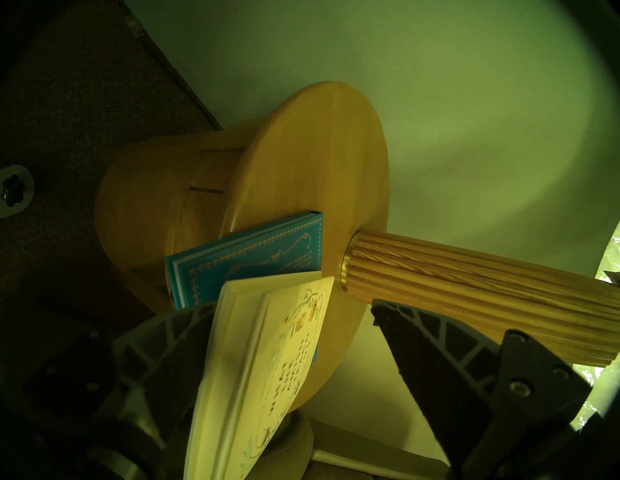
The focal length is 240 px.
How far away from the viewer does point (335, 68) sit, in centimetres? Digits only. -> 45.2
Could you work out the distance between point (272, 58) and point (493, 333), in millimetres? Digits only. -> 649
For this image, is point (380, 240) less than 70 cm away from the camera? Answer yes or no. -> Yes.
